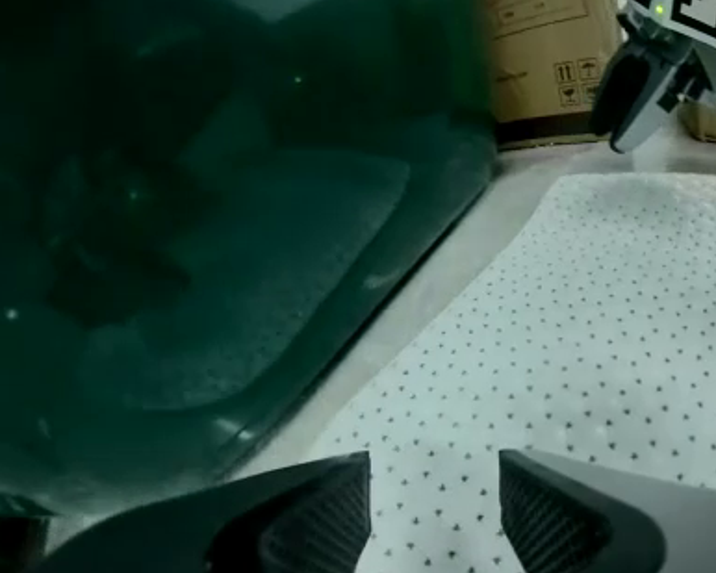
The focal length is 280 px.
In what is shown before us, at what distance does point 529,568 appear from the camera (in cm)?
6.1

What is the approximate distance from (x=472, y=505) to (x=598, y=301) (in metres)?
0.203

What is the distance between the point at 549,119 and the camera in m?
0.552

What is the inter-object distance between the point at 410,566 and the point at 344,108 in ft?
1.159

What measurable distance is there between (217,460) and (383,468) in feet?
0.516

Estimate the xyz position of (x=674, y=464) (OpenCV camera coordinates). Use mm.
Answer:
(173, 103, 75)

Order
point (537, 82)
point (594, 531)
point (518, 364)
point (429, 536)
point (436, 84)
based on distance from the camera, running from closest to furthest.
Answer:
point (594, 531), point (429, 536), point (518, 364), point (436, 84), point (537, 82)

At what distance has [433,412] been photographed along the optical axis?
0.202 metres

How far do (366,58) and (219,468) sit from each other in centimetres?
40.8

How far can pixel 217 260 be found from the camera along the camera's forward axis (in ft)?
0.666

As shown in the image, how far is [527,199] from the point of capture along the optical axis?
0.394 metres

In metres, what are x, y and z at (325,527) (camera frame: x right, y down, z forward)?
(-0.016, 0.080, 0.078)

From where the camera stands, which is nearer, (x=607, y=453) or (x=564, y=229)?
(x=607, y=453)

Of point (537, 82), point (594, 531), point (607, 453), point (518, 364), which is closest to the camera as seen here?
point (594, 531)

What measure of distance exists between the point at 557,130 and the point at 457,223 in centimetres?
46.2

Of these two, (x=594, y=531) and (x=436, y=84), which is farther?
(x=436, y=84)

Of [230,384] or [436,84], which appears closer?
[230,384]

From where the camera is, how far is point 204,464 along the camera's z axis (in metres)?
0.225

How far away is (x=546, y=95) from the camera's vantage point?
52.1cm

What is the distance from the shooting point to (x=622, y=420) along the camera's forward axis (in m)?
0.115

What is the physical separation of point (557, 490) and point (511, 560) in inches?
4.11

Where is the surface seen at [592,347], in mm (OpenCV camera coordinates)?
(178, 46, 164)

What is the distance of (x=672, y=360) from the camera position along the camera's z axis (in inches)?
4.54
